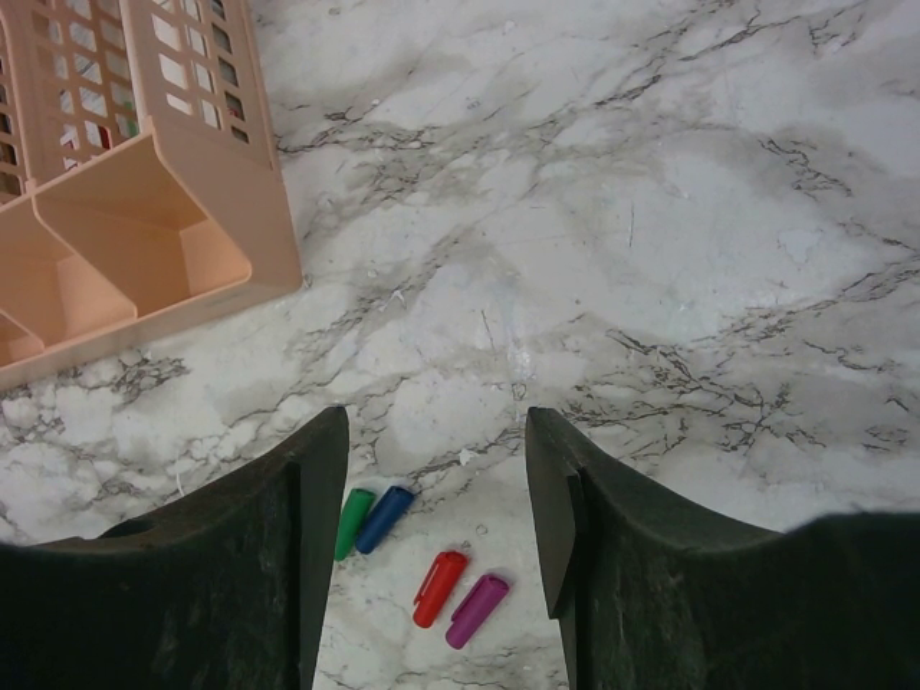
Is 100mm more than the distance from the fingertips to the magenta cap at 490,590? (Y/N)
N

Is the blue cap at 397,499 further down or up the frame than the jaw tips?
down

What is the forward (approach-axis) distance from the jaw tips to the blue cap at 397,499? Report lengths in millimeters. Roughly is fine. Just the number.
44

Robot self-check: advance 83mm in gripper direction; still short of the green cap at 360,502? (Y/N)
N

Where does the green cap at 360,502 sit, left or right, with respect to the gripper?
left

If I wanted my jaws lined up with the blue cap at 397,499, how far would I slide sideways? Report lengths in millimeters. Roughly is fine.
left by 26

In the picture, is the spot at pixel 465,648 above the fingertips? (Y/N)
N

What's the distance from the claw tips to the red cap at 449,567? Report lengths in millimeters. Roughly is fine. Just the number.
156

